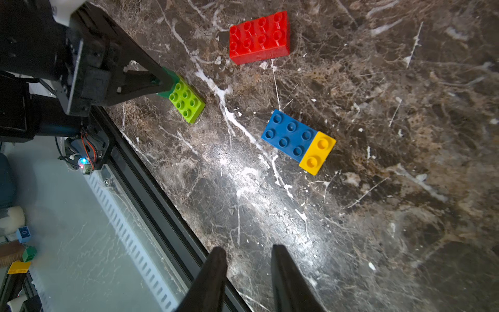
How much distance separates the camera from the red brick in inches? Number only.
7.0
